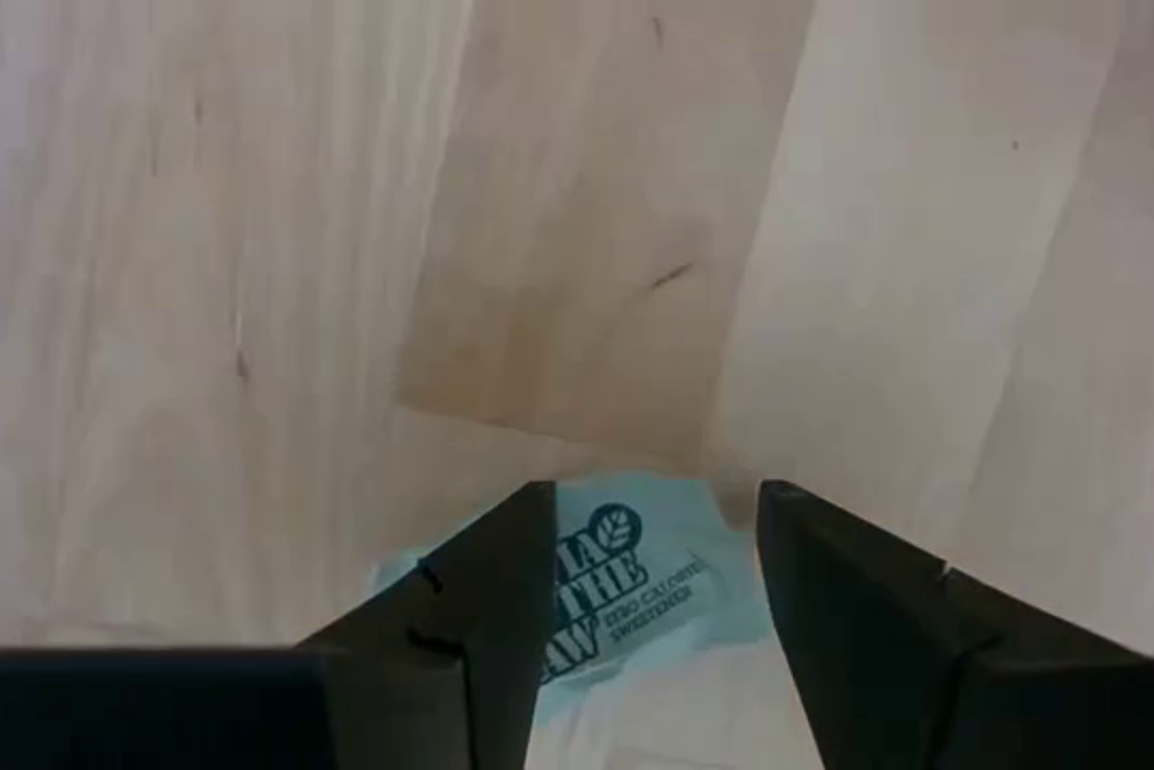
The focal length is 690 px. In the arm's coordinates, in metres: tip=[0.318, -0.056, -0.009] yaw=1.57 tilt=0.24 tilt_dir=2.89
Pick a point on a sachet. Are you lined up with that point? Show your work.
Sachet: pixel (616, 582)
Spot straight below the gripper: (654, 505)
Error right in the picture ≈ -0.007 m
Error up in the picture ≈ -0.011 m
Picture right, in the arm's axes = (cos(yaw), sin(yaw)) = (cos(1.57), sin(1.57)) = (0.001, 1.000)
Picture up, in the arm's axes = (-sin(yaw), cos(yaw)) = (-1.000, 0.001)
Move = error right · picture right + error up · picture up = -0.007 · (0.001, 1.000) + (-0.011) · (-1.000, 0.001) = (0.011, -0.007) m
Target = tip + move = (0.318, -0.056) + (0.011, -0.007) = (0.329, -0.063) m
Distance to move = √(0.011² + (-0.007)²) = 0.013 m
Lined up (within 0.02 m)? 0.013 < 0.02, so yes
